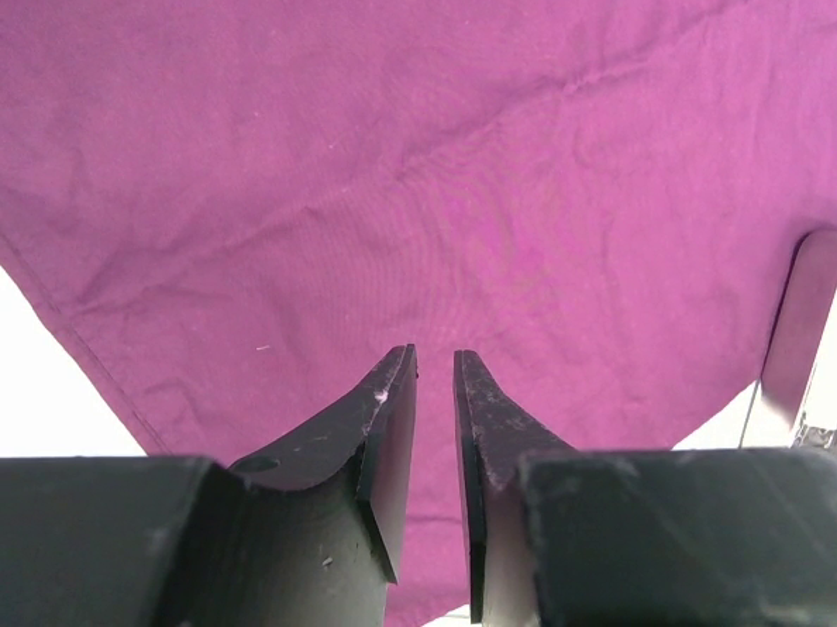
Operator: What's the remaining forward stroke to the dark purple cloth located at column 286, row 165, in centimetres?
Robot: 15.4 centimetres
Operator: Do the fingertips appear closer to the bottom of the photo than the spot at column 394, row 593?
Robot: no
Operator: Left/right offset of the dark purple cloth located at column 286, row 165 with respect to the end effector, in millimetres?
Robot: 82 millimetres left
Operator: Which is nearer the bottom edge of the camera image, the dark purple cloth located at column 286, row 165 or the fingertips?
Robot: the fingertips
